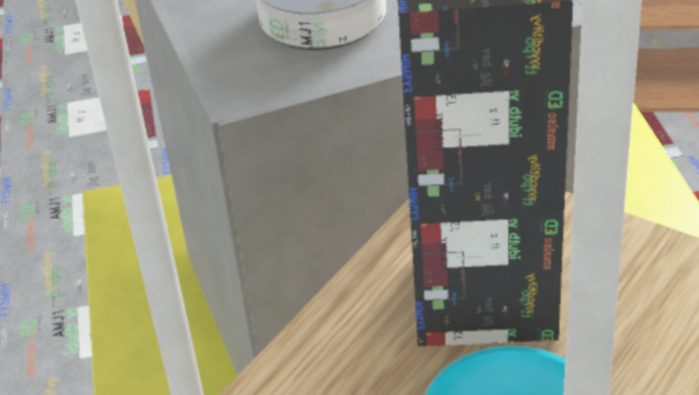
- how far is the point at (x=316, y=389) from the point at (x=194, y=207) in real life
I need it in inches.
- 16.1 inches
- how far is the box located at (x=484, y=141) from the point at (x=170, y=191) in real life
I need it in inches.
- 28.7 inches
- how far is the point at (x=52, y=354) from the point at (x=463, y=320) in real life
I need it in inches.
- 74.9 inches
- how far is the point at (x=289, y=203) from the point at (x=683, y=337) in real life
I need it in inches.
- 11.6 inches
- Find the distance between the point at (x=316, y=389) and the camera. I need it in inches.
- 24.3 inches
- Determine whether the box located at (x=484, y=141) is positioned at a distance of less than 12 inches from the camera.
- no
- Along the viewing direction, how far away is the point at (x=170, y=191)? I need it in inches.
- 48.9 inches
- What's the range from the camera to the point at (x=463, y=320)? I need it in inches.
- 24.4 inches
